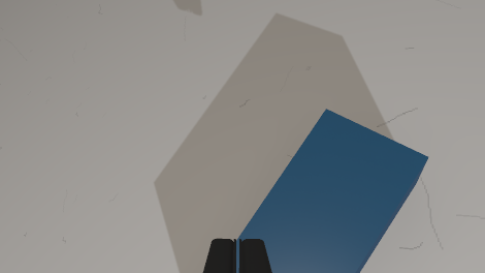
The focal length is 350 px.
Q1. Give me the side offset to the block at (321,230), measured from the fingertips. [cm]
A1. 3.7 cm to the right

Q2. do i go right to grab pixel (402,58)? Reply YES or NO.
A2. YES

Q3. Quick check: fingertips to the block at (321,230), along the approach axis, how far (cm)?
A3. 3.4 cm

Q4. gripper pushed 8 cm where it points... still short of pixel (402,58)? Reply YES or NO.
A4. YES

